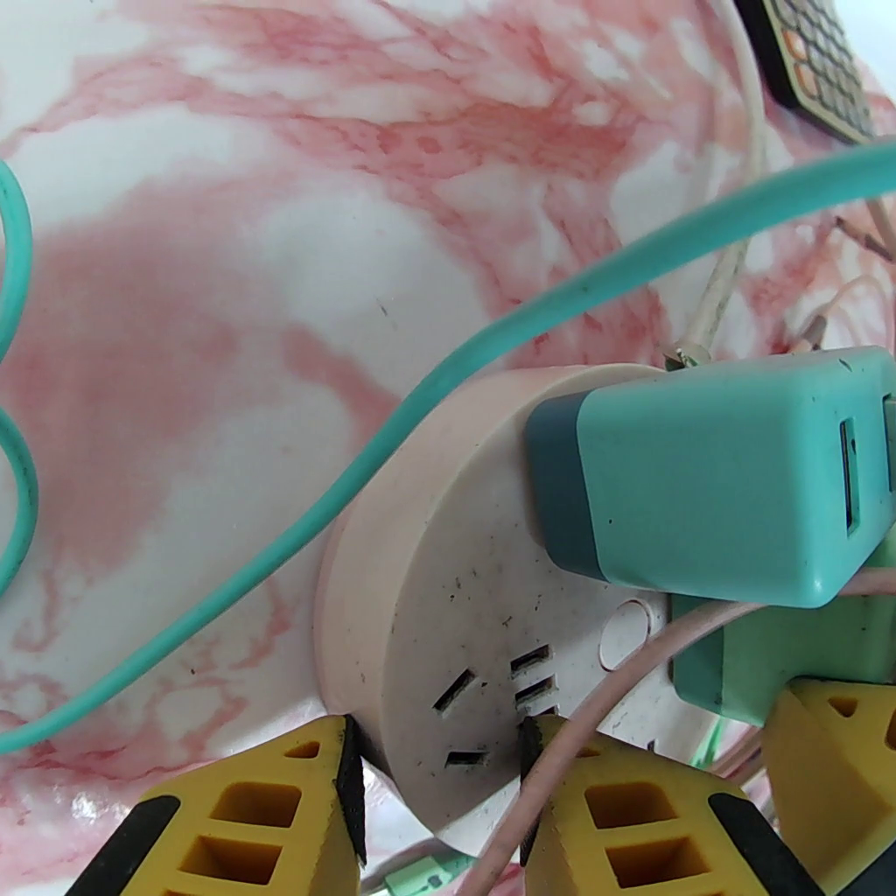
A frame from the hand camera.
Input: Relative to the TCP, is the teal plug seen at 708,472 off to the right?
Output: yes
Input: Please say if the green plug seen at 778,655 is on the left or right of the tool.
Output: right
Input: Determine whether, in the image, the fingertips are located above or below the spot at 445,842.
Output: above
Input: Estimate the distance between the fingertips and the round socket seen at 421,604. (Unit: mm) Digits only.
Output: 28
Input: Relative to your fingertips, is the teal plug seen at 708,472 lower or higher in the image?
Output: higher
